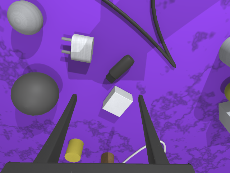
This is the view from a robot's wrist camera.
farther of the block at 117,101 and the ball at 35,94: block
farther of the cylinder at 74,150 and the plug at 120,68: cylinder
farther of the spot at pixel 100,108 and the spot at pixel 16,43: spot at pixel 100,108
farther of the spot at pixel 15,90 and the spot at pixel 79,85: spot at pixel 79,85
farther of the spot at pixel 173,29 and the spot at pixel 164,74: spot at pixel 164,74
